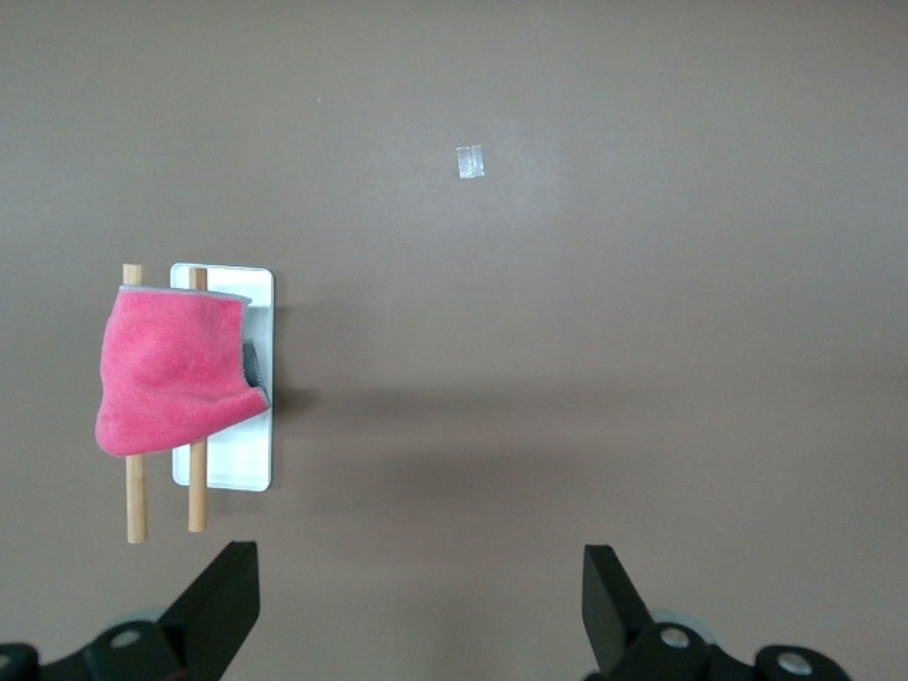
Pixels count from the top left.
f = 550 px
The end effector points straight at the cloth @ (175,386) after shifting 22.5 centimetres to the left and 0.4 centimetres up.
The approach depth from the fingertips to the cloth is about 29.1 centimetres.
